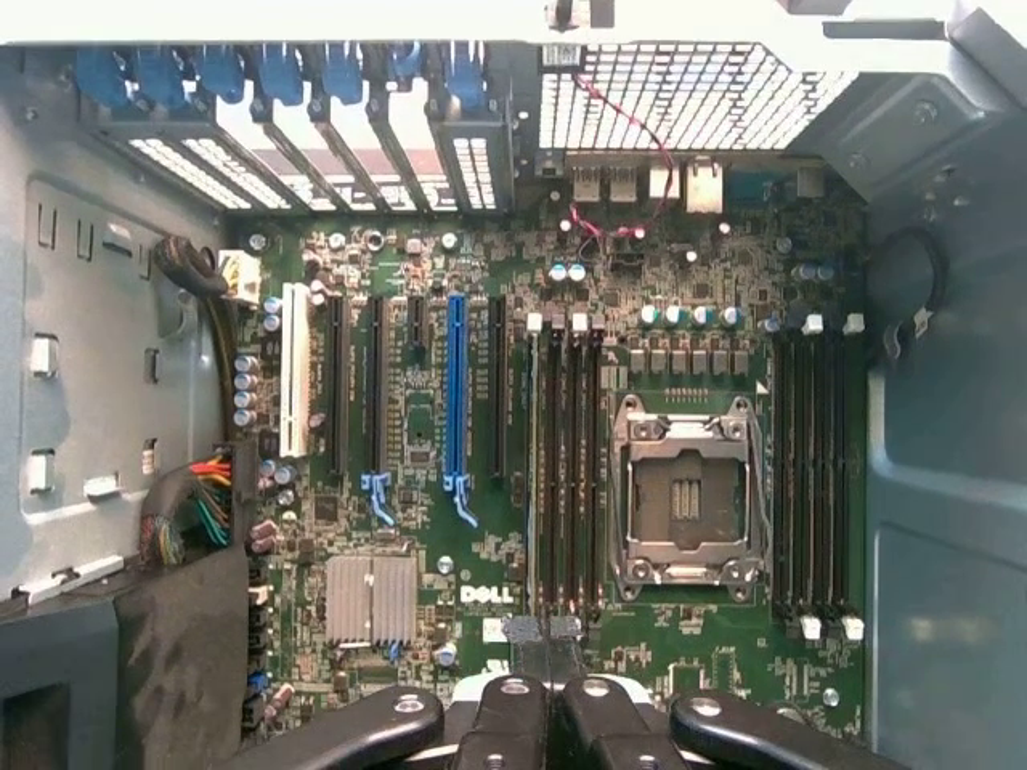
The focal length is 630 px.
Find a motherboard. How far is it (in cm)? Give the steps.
Pixel: (511, 417)
Endpoints: (264, 458), (864, 455)
Span in the image = sqrt((864 - 264)^2 + (458 - 455)^2) = 600 px
True span ≈ 30.9 cm
Depth = focal length * true span / span in the image = 630 * 30.9 / 600 = 32.4 cm
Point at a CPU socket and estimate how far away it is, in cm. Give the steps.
Pixel: (690, 525)
Endpoints: (688, 584), (690, 413)
Span in the image = sqrt((690 - 688)^2 + (584 - 413)^2) = 171 px
True span ≈ 8.6 cm
Depth = focal length * true span / span in the image = 630 * 8.6 / 171 = 31.7 cm
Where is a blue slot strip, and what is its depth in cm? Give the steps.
Pixel: (454, 472)
Endpoints: (450, 297), (461, 517)
Span in the image = sqrt((461 - 450)^2 + (517 - 297)^2) = 220 px
True span ≈ 11.0 cm
Depth = focal length * true span / span in the image = 630 * 11.0 / 220 = 31.5 cm
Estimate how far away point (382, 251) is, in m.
0.331
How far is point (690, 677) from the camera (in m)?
0.322
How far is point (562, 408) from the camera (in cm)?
32.5
